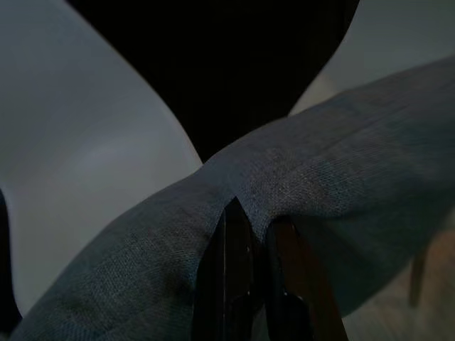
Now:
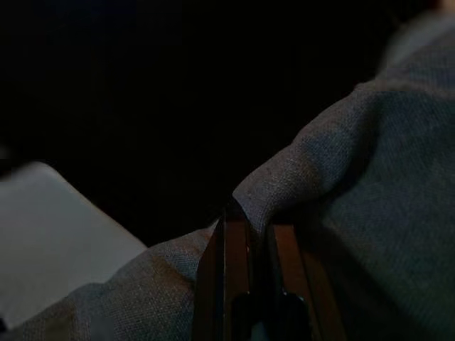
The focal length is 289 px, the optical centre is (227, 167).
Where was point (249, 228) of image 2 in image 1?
on the gripper
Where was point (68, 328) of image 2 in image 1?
on the gripper
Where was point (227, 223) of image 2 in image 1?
on the gripper
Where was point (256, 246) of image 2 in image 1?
on the gripper
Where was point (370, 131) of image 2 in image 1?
moved
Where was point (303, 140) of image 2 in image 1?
on the gripper
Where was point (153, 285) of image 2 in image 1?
on the gripper
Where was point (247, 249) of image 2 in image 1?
on the gripper
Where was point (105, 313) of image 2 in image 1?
on the gripper
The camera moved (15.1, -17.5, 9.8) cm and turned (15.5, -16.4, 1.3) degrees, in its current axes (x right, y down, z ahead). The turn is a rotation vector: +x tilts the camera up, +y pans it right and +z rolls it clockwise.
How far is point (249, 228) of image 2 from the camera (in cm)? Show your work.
In image 1: it moves with the camera, so can't triangulate
Estimated depth ≈ 8.4 cm
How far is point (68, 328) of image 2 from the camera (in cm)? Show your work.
In image 1: it moves with the camera, so can't triangulate
Estimated depth ≈ 8.6 cm
